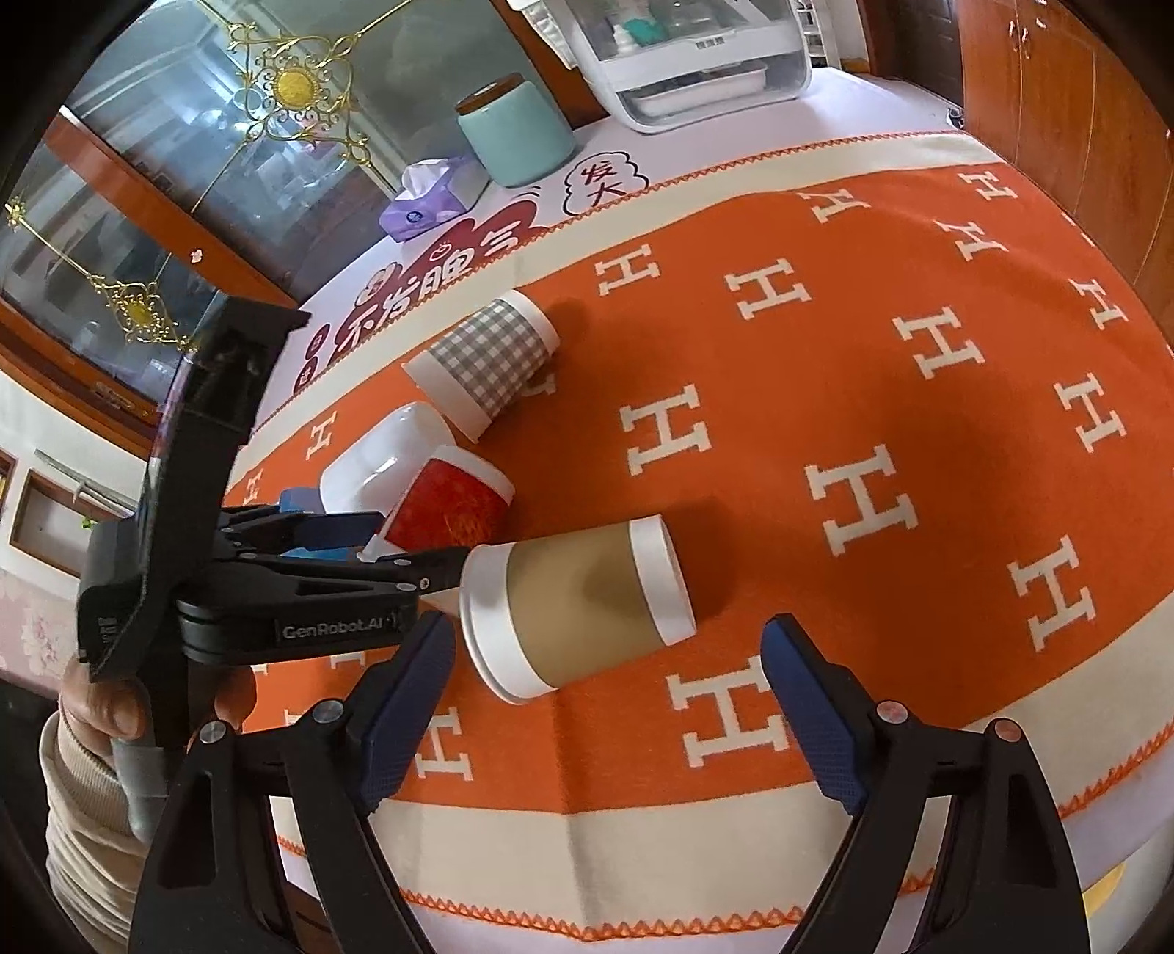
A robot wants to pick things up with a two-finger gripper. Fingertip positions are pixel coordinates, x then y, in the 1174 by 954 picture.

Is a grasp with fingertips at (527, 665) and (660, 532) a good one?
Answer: No

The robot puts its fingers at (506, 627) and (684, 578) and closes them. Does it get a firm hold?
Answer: No

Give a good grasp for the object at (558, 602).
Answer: [[561, 528], [599, 687]]

